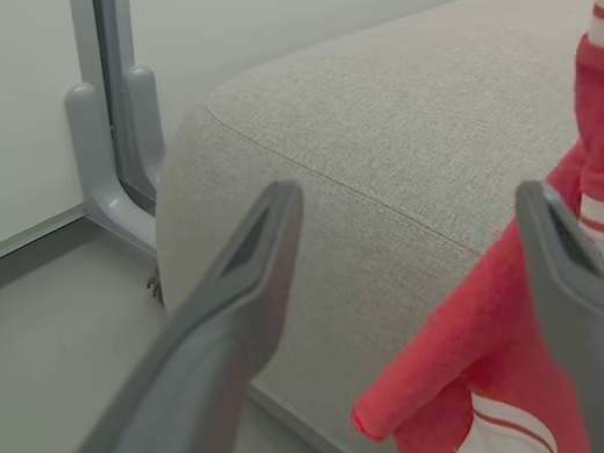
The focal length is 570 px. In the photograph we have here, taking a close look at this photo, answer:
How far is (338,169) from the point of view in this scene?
406 mm

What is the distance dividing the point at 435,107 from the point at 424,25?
0.229m

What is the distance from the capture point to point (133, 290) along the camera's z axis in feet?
2.630

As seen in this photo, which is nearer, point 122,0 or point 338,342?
point 338,342

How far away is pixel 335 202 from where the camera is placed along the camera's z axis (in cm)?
39.8

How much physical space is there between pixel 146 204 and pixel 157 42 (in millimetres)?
230

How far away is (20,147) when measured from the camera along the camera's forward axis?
28.11 inches

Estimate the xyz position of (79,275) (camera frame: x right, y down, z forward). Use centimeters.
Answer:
(-28.2, 6.0, 82.4)

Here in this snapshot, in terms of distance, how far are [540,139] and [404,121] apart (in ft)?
0.342

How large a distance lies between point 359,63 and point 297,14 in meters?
0.476

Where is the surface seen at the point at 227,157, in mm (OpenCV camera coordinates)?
(-56, -54, 460)

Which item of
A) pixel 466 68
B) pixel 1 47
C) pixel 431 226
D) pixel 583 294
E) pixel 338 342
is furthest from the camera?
pixel 1 47

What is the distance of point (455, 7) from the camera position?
69.5 centimetres

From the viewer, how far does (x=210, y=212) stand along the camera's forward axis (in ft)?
1.559

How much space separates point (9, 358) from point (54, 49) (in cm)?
34.8

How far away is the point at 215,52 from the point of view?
2.810 feet

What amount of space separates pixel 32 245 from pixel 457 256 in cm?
69.7

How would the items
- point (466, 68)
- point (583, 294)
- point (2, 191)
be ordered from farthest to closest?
1. point (2, 191)
2. point (466, 68)
3. point (583, 294)

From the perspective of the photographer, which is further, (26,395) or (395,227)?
(26,395)

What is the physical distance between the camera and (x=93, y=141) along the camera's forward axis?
77.6cm

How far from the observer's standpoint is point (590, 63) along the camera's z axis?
145 mm

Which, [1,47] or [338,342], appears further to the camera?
[1,47]

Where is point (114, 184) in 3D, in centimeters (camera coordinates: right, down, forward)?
(-24.4, -5.9, 82.2)
